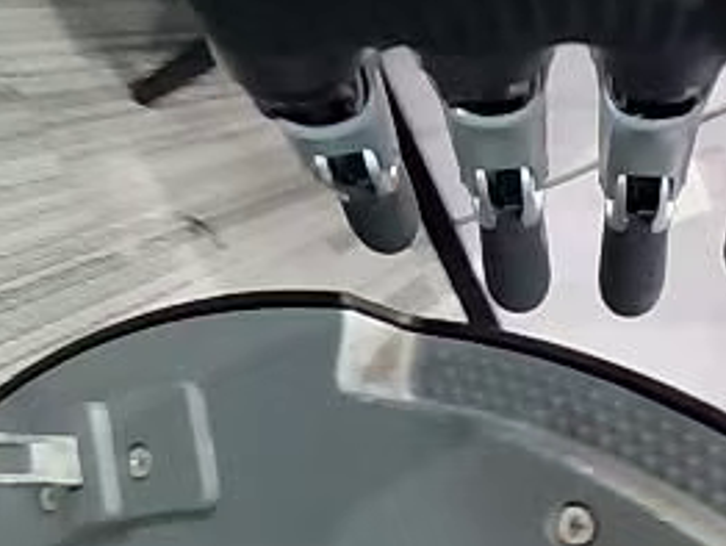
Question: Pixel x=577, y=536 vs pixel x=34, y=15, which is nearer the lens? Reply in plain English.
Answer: Pixel x=577, y=536 sits closer.

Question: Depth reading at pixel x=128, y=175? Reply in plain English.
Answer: 1.006 m or so.

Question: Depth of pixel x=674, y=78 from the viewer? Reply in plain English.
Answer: Maybe 0.102 m.

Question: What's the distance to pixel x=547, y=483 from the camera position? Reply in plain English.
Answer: Depth: 0.165 m.

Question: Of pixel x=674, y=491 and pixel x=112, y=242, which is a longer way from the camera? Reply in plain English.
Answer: The more distant is pixel x=112, y=242.

